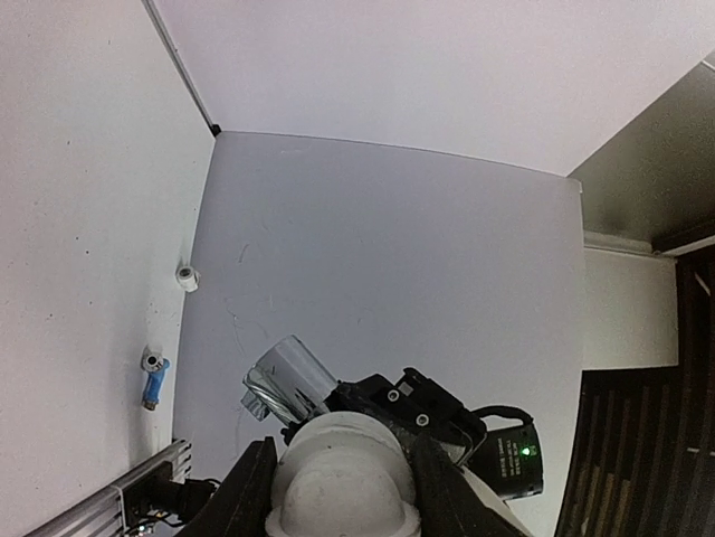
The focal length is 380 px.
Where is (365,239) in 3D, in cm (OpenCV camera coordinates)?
(3.9, -4.8, 85.0)

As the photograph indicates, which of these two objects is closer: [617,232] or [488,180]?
[488,180]

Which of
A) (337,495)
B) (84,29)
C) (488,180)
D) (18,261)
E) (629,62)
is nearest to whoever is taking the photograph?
(337,495)

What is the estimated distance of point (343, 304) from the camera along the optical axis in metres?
0.820

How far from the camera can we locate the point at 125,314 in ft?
1.708

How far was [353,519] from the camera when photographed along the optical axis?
2.37 inches

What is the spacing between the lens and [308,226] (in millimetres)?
848

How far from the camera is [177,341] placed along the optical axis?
736 mm

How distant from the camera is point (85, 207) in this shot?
0.393m

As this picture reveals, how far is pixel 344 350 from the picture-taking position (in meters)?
0.801

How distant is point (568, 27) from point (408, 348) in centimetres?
69.5

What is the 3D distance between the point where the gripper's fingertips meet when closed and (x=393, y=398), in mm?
99

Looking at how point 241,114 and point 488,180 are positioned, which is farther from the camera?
point 488,180

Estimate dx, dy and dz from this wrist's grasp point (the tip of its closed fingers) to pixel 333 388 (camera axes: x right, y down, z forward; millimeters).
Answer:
(-6, -3, 46)

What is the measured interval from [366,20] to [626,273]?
164.6 centimetres

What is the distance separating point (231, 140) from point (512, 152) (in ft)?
2.280

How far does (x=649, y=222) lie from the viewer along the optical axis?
1.372 metres

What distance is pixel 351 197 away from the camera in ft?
2.847

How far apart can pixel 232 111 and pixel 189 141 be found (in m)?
0.153

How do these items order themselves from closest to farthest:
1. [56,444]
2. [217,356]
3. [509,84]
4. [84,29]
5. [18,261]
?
[18,261] → [84,29] → [56,444] → [509,84] → [217,356]

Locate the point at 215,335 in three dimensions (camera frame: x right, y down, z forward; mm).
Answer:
(-291, 160, 786)

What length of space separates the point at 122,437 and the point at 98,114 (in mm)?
487

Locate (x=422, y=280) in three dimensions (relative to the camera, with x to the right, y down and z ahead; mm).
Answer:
(167, 41, 840)

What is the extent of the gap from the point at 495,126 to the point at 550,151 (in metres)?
0.180

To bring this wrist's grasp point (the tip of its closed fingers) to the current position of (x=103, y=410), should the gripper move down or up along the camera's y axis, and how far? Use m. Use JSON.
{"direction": "down", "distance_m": 0.165}

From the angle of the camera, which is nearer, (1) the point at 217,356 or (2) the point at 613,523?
(1) the point at 217,356

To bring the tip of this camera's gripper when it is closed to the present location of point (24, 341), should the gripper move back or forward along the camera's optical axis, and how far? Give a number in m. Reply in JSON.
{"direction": "forward", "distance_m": 0.198}
